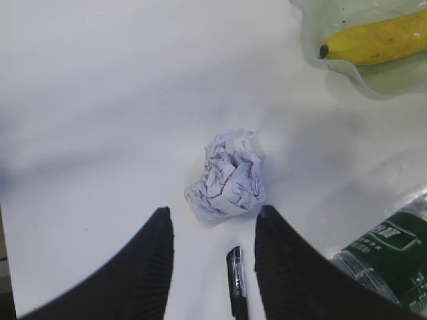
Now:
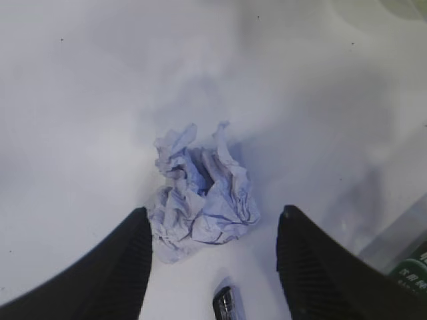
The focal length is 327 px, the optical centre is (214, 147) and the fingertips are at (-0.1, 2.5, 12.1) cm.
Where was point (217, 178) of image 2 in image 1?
[241, 162]
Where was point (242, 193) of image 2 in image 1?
[256, 176]
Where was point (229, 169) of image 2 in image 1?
[250, 158]
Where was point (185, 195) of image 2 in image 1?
[221, 168]
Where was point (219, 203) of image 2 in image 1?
[241, 175]
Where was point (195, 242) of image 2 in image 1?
[224, 199]
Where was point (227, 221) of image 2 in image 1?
[245, 189]
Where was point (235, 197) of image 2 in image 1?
[251, 178]
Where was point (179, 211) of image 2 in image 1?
[217, 176]
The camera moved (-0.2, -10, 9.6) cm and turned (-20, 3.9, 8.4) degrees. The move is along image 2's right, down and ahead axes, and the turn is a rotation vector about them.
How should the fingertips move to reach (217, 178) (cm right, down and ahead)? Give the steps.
In image 1: (241, 162)
Lens distortion: small
Without the rotation = (241, 162) rotated by (20, -3.9, -8.4) degrees = (213, 43)
Shift in y = 43 − 178 = -135 px
Pixels from centre = 43 − 147 = -104 px
Depth = (focal length × move down − pixels from centre × move ahead) ÷ shift = (327 × (-10) − (-104) × 9.6) ÷ (-135) = (-3270 − (-998.4)) ÷ (-135) = -2271.6 ÷ (-135) = 16.8 cm
Right of the camera = (x − centre x) × depth ÷ focal length = (217 − 214) × 16.8 ÷ 327 = 0.2 cm
Down from the camera = (y − centre y) × depth ÷ focal length = (178 − 147) × 16.8 ÷ 327 = 1.6 cm
Offset = (right, down, depth) − fingertips = (0.2, 1.6, 16.8) − (-0.1, 2.5, 12.1) = (0.3, -0.9, 4.7) cm
If I closed now, would that point be between the fingertips? no
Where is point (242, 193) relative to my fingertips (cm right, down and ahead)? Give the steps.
In image 1: (256, 176)
Lens distortion: small
Without the rotation = (256, 176) rotated by (20, -3.9, -8.4) degrees = (230, 55)
Shift in y = 55 − 193 = -138 px
Pixels from centre = 55 − 147 = -92 px
Depth = (focal length × move down − pixels from centre × move ahead) ÷ shift = (327 × (-10) − (-92) × 9.6) ÷ (-138) = (-3270 − (-883.2)) ÷ (-138) = -2386.8 ÷ (-138) = 17.3 cm
Right of the camera = (x − centre x) × depth ÷ focal length = (242 − 214) × 17.3 ÷ 327 = 1.5 cm
Down from the camera = (y − centre y) × depth ÷ focal length = (193 − 147) × 17.3 ÷ 327 = 2.4 cm
Offset = (right, down, depth) − fingertips = (1.5, 2.4, 17.3) − (-0.1, 2.5, 12.1) = (1.6, -0.1, 5.2) cm
If I closed now, would that point be between the fingertips? no
